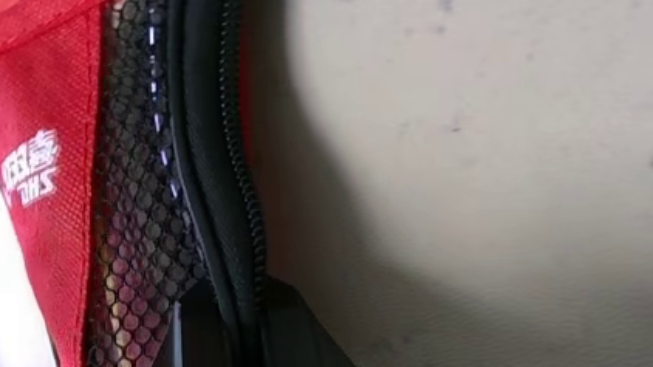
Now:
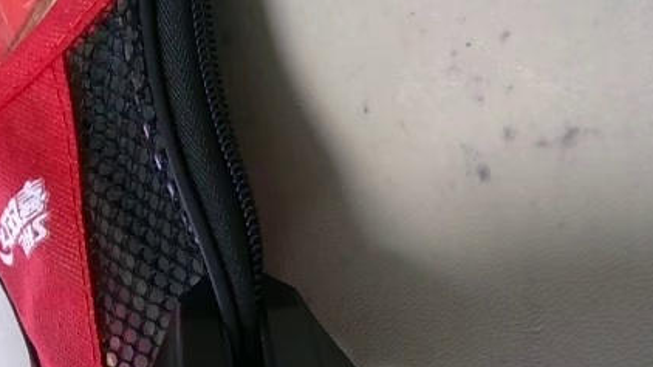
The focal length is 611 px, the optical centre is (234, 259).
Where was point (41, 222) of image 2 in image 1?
[48, 175]
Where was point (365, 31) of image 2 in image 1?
[481, 16]
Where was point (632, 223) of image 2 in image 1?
out of view
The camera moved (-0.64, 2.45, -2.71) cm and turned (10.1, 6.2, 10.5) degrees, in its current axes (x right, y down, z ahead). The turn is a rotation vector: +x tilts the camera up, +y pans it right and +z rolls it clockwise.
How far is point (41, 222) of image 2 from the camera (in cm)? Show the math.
In image 1: (48, 175)
Lens distortion: small
Corrected for the turn = (48, 175) rotated by (-10.1, -6.2, -10.5) degrees = (-29, 324)
Disparity in y = 324 − 222 = 102 px
Pixels from centre = 324 − 259 = 65 px
Depth = (focal length × move down − pixels from centre × move ahead) ÷ disparity = (611 × 2.45 − 65 × (-2.71)) ÷ 102 = (1496.95 − (-176.15)) ÷ 102 = 1673.1 ÷ 102 = 16.4 cm
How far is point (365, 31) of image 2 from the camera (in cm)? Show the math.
In image 1: (481, 16)
Lens distortion: small
Corrected for the turn = (481, 16) rotated by (-10.1, -6.2, -10.5) degrees = (362, 108)
Disparity in y = 108 − 31 = 77 px
Pixels from centre = 108 − 259 = -151 px
Depth = (focal length × move down − pixels from centre × move ahead) ÷ disparity = (611 × 2.45 − (-151) × (-2.71)) ÷ 77 = (1496.95 − 409.21) ÷ 77 = 1087.74 ÷ 77 = 14.1 cm
